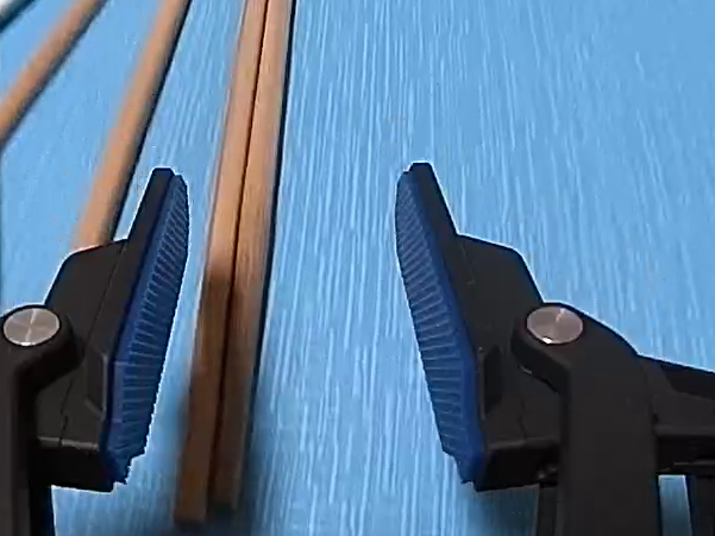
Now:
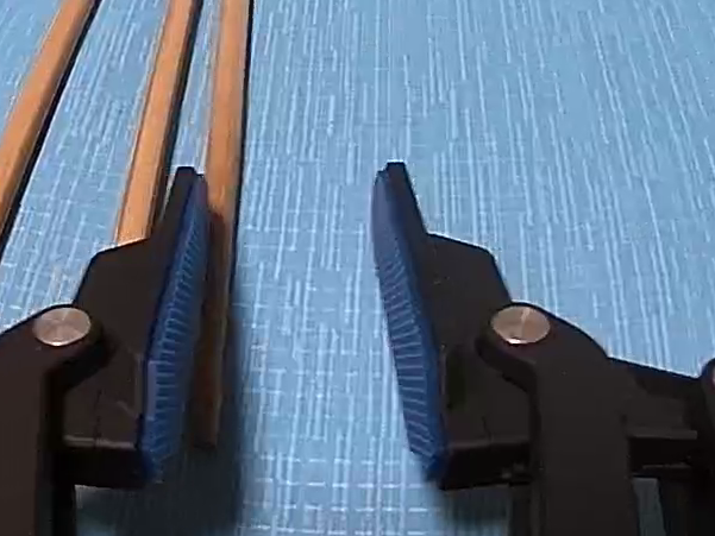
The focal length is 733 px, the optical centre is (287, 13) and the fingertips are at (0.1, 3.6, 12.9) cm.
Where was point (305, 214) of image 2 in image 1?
[367, 290]
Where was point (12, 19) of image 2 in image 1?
[81, 100]
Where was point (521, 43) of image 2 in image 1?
[567, 114]
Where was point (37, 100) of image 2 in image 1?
[112, 185]
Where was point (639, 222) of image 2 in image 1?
[676, 282]
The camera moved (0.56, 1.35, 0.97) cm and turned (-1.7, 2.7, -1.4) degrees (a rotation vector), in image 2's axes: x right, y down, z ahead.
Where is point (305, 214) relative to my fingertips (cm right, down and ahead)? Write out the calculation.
In image 1: (367, 290)
Lens distortion: too large to triangulate
Depth by eye ≈ 13.3 cm
Right of the camera ≈ 0.3 cm
Down from the camera ≈ 3.8 cm
From the fingertips = (right, down, depth) - fingertips = (0.3, 3.8, 13.3) - (0.1, 3.6, 12.9) = (0.2, 0.2, 0.4) cm
Between the fingers? yes
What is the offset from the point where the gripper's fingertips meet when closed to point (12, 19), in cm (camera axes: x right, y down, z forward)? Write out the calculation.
In image 1: (81, 100)
Lens distortion: small
Without the rotation = (81, 100) rotated by (1.7, -2.7, 1.4) degrees = (42, 74)
Disparity in y = 74 - 19 = 55 px
Pixels from centre = 74 - 13 = 61 px
Depth = (focal length * move down - pixels from centre * move ahead) / disparity = (733 * 1.35 - 61 * 0.97) / 55 = (989.55 - 59.17) / 55 = 930.38 / 55 = 16.9 cm
Right of the camera ≈ -6.7 cm
Down from the camera ≈ 0.2 cm
From the fingertips = (right, down, depth) - fingertips = (-6.7, 0.2, 16.9) - (0.1, 3.6, 12.9) = (-6.8, -3.4, 4.0) cm
Between the fingers? no
